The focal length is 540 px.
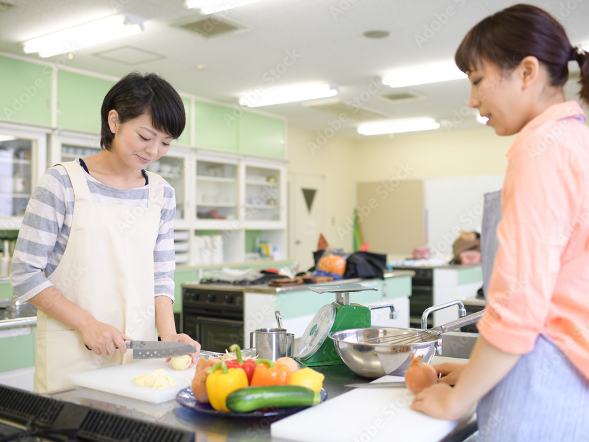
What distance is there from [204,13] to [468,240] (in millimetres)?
3922

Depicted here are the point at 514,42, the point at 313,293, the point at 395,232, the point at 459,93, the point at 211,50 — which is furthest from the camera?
the point at 395,232

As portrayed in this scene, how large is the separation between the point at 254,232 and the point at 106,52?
333 centimetres

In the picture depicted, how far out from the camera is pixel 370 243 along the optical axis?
30.3 feet

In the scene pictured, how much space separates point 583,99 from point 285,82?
15.3ft

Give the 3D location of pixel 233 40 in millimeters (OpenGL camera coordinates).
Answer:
(-478, 1419, -4263)

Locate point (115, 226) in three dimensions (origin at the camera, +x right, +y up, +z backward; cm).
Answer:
(-51, -2, -155)

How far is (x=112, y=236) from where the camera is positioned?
1538 mm

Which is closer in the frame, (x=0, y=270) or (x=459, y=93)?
(x=0, y=270)

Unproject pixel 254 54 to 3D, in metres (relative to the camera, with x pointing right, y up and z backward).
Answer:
(-0.34, 1.42, -4.63)

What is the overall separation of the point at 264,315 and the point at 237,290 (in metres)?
0.27

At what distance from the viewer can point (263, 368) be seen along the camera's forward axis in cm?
111

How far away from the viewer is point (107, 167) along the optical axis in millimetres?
1604

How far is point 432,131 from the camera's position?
843cm

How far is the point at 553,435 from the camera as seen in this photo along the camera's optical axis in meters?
0.89

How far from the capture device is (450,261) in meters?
6.11

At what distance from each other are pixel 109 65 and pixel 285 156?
2.78 meters

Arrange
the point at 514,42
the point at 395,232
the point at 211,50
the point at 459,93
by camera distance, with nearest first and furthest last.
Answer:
1. the point at 514,42
2. the point at 211,50
3. the point at 459,93
4. the point at 395,232

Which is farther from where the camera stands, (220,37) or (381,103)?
(381,103)

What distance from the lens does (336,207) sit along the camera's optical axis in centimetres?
898

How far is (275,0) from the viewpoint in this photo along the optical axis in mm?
3500

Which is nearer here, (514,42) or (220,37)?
(514,42)

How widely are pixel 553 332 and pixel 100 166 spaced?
1270 millimetres
